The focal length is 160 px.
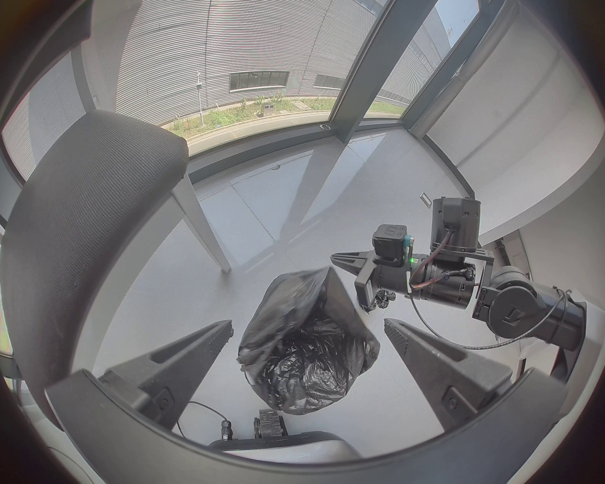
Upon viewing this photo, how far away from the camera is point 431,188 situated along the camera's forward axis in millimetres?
1154

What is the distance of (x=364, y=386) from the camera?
44.0 cm

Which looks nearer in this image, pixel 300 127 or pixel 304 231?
pixel 304 231

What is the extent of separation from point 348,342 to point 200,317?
424 mm

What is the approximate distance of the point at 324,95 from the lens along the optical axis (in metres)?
0.714

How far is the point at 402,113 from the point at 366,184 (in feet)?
5.574

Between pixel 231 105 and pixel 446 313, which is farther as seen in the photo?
pixel 446 313

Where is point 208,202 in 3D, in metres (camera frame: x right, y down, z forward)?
(-0.359, -0.155, 0.564)

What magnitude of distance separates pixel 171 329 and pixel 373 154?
1427 mm

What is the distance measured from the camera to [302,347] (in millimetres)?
298

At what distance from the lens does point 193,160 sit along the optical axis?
0.537m

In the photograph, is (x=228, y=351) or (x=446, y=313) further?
(x=446, y=313)

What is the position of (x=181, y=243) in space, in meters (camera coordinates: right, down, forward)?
(-0.412, 0.003, 0.482)

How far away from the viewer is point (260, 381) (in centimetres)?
22.7

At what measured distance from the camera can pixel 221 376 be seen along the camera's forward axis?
1.207 feet

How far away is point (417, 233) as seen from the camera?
2.756 ft

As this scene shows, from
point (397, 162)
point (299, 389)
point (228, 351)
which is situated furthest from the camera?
point (397, 162)

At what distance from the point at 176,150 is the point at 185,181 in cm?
4.8

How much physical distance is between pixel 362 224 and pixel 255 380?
27.69 inches

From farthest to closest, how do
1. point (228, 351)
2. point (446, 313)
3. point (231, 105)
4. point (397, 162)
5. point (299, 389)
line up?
point (397, 162) > point (446, 313) > point (231, 105) > point (228, 351) > point (299, 389)

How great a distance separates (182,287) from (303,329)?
0.405 metres

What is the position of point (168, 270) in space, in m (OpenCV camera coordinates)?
(-0.436, 0.092, 0.437)

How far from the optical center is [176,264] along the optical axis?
45.3cm
